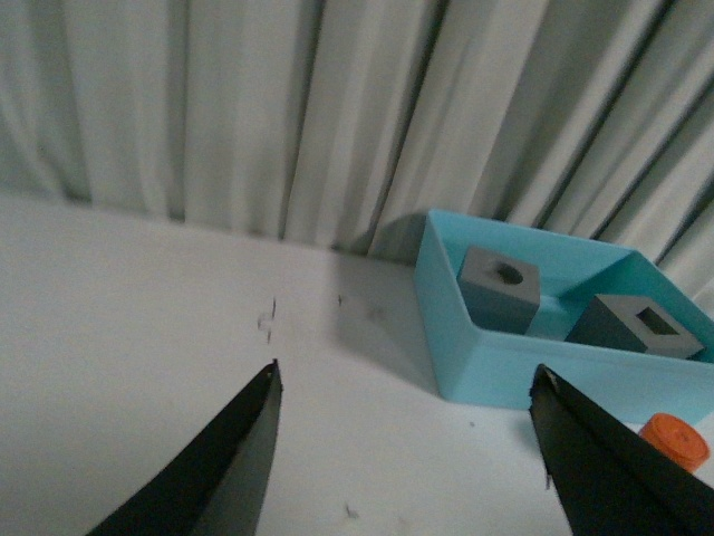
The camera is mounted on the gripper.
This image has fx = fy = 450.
measured depth of the spot at 386,86 (inches):
19
the spot at 68,91 → the box at 498,366 length (inches):
22
the box at 498,366 camera distance (inches):
16
